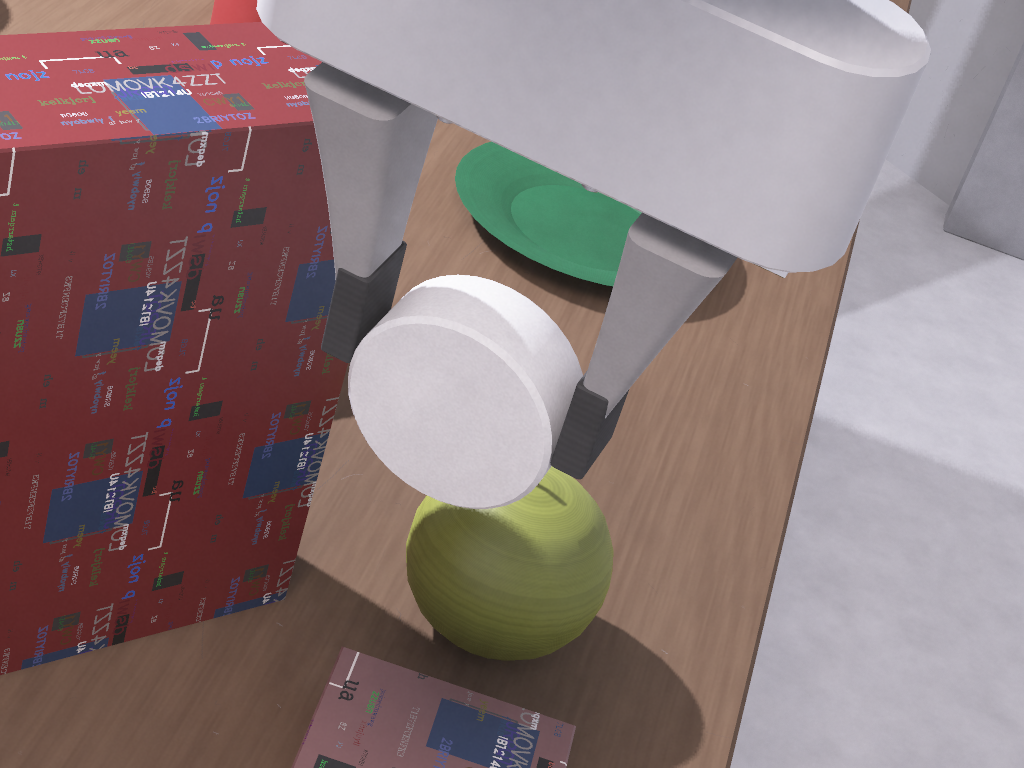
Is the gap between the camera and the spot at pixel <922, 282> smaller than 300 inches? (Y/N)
Y
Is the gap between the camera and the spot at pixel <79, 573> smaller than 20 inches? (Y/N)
N
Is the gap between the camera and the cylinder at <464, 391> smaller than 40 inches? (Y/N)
Y
